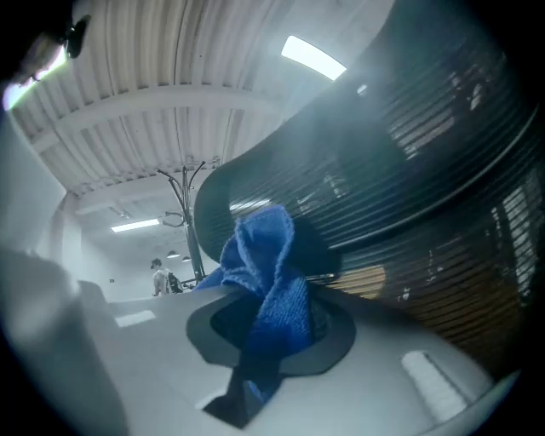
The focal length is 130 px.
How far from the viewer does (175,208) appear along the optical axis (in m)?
3.158

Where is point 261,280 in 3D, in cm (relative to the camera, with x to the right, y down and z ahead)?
(-1.0, 4.7, 8.7)

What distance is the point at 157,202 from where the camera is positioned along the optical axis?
2542 millimetres

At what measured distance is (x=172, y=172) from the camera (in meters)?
2.025

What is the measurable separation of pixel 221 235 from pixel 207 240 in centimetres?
2.0

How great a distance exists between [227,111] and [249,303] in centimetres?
213.3

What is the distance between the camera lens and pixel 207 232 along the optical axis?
142 millimetres

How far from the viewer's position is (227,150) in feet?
6.961

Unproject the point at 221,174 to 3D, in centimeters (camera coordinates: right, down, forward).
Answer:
(-6.3, -5.1, 14.5)

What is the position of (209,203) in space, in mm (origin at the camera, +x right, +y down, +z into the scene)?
(-77, -16, 144)

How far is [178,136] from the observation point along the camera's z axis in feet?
4.784

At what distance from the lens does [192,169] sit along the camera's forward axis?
2201 millimetres

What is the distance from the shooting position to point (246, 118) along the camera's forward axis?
165.4 cm

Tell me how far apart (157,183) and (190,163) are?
0.763m

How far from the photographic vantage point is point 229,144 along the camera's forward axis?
2009mm
